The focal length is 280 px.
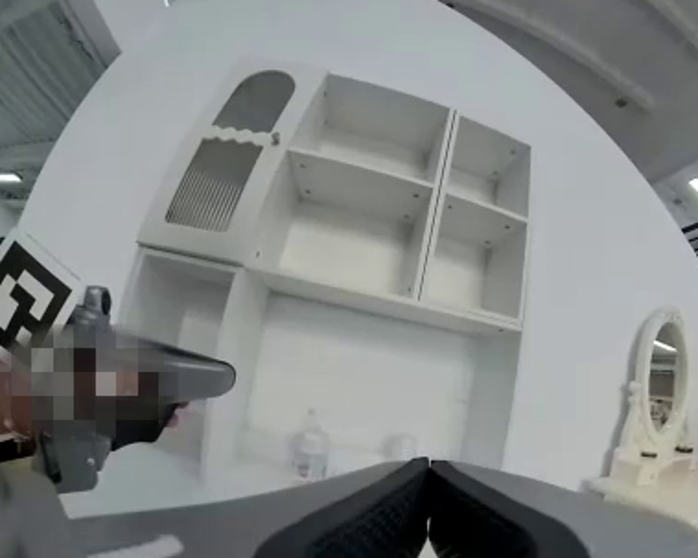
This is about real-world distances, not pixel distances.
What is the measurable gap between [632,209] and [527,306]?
117.2 centimetres

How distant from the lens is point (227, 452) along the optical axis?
0.628m

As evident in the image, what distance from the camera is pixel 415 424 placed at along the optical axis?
0.747m

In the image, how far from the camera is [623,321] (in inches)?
32.10

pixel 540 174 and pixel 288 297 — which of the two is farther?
pixel 540 174

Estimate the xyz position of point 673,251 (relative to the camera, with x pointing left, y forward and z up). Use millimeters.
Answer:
(-1812, 933, 267)

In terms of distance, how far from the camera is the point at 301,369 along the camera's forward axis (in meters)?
0.797

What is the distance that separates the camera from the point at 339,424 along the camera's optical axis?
753 millimetres

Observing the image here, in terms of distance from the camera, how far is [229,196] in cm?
65.7

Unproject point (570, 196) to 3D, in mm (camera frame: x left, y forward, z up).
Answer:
(-926, 962, 408)

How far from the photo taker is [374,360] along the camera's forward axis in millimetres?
802

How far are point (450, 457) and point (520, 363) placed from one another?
0.406 metres

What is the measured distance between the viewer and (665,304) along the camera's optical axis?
0.842 meters

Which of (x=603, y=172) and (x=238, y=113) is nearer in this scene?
(x=238, y=113)

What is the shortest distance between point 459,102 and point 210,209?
3.427 feet

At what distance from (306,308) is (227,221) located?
0.330 metres

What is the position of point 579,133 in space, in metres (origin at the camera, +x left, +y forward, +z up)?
(-1.127, 1.085, 0.834)

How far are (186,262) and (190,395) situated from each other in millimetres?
521

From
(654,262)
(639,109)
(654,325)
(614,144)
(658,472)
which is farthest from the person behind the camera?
(639,109)

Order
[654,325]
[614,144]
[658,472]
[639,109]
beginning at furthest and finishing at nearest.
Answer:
[639,109] → [614,144] → [654,325] → [658,472]

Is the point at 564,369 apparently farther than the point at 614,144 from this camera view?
No

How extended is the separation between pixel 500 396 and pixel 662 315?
1059 mm

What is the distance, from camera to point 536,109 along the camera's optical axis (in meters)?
1.095
